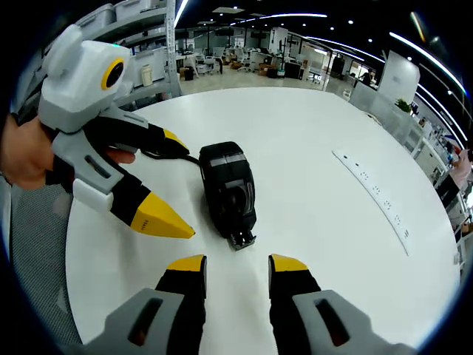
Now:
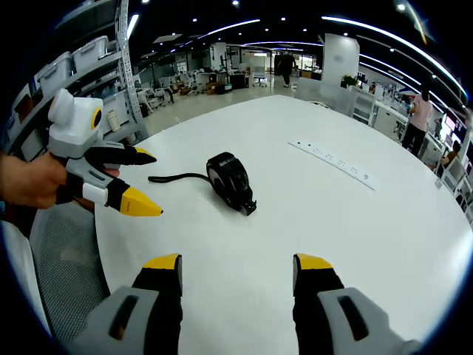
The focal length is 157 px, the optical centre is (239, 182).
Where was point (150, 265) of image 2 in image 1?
on the gripper
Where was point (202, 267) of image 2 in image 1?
hidden
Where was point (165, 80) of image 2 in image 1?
[219, 50]
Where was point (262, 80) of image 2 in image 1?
[317, 77]
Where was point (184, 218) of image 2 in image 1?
hidden
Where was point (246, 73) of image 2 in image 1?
[302, 65]
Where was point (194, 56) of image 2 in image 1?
[253, 35]
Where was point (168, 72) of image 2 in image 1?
[223, 44]
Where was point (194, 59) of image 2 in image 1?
[253, 38]
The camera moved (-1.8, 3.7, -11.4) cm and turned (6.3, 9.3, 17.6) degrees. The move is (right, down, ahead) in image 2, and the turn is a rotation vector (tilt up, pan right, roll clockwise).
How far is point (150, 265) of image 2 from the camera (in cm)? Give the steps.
Same point in image 1: it moves with the camera, so can't triangulate
Depth ≈ 7.8 cm
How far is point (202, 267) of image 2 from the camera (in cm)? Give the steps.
Same point in image 1: hidden, so can't triangulate
Depth ≈ 20.4 cm
